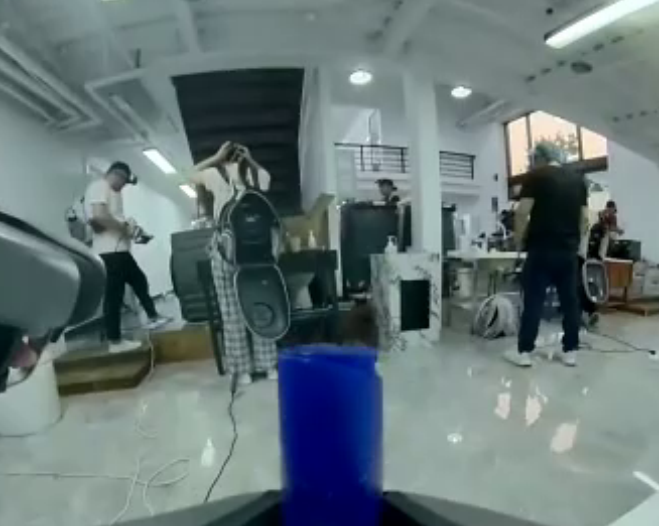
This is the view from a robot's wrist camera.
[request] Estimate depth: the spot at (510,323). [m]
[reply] 2.63m
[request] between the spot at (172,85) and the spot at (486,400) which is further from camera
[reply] The spot at (172,85)
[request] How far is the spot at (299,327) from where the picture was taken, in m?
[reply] 2.84m
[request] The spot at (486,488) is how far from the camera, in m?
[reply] 0.85m
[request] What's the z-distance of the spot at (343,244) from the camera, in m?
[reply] 3.16m
